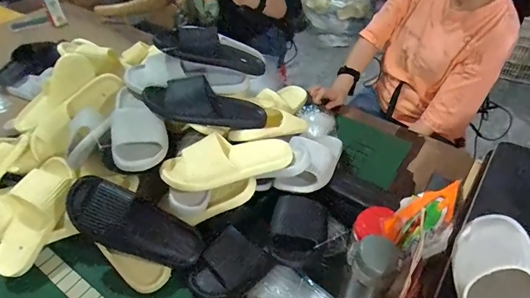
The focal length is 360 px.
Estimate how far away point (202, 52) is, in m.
0.83
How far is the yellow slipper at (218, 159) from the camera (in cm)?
75.3
